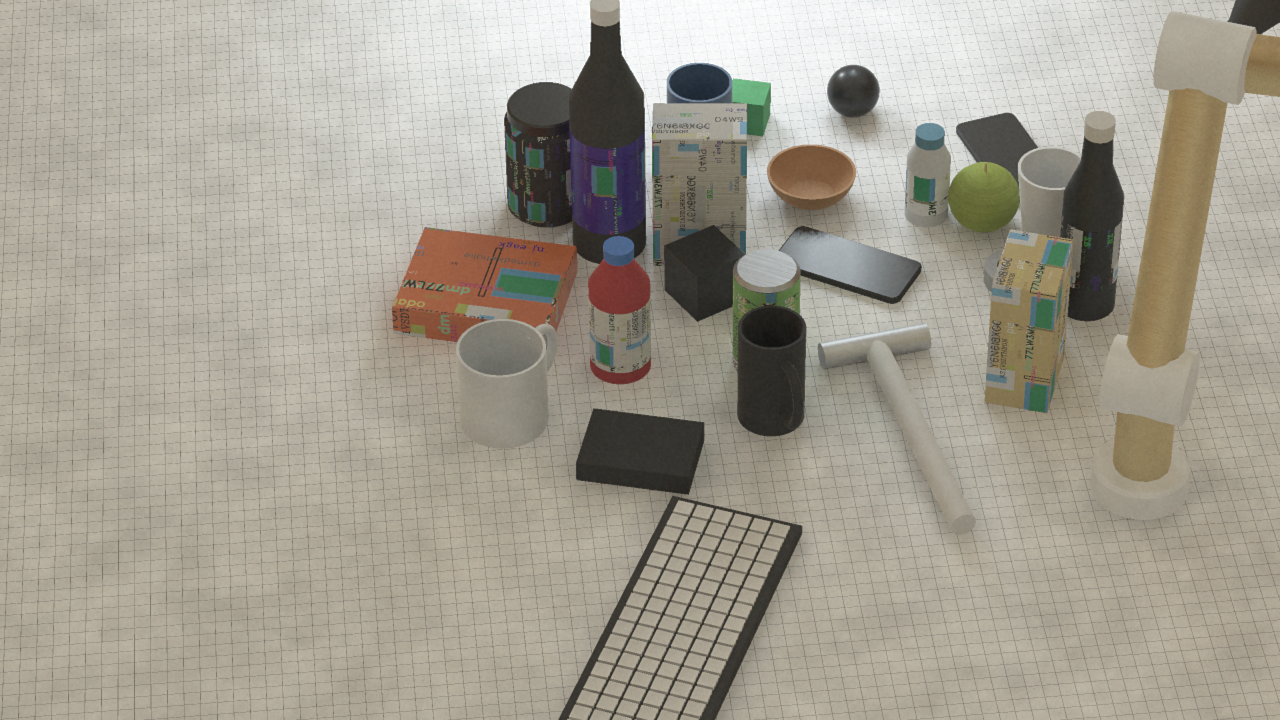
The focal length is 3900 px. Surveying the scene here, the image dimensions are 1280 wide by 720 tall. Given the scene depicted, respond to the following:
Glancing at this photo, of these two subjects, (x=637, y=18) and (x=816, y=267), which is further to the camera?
(x=637, y=18)

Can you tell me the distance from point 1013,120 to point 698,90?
13.59 inches

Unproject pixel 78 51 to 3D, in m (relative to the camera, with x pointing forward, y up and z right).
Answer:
(4.287, 0.339, -0.618)

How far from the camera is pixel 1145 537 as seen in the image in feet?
12.072

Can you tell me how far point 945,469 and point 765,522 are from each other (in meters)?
0.185

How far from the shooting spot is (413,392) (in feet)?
12.625

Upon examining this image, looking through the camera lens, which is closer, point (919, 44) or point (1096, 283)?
point (1096, 283)

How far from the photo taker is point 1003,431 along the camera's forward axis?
379.6 centimetres

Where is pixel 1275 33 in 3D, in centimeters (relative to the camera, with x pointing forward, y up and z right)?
(429.0, 35.9, 70.0)

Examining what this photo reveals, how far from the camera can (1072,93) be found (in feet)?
13.812

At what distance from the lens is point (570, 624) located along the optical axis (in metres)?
3.599

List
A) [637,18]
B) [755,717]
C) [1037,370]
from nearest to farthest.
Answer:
[755,717], [1037,370], [637,18]

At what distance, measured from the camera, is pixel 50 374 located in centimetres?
387.4

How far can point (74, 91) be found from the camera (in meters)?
4.231

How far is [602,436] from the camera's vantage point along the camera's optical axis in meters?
3.760

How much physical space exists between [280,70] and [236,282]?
364 millimetres

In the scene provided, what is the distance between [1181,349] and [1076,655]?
30.2cm
